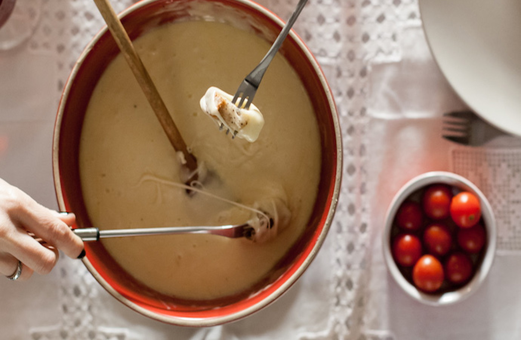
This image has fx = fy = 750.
Question: Compute the depth of the silver fork on table at [468, 129] in camera coordinates. Roughly is fine. Don't use digits.
Answer: Sixty-nine centimetres.

Question: What distance separates the second fondue fork at [166, 231] from the silver fork on table at [468, 129]? Roughly is fine. Don't use digits.
Answer: Thirty centimetres.

Question: Has the bowl of cherry tomatoes at [439, 238] got more than 96 centimetres of space between it and the camera? Return a boolean.
Answer: False

Question: Depth estimate for the cherry tomato at [428, 274], please. Roughly is fine. Don't use digits.
Answer: Sixty-seven centimetres.

Question: From where this photo was taken, how far away is the second fondue fork at [166, 231]? Roughly is fine. Don't use digits.
Answer: Sixty centimetres.

Question: Does the gap between the lens and pixel [430, 131] exceed 40 centimetres? Return a boolean.
Answer: True

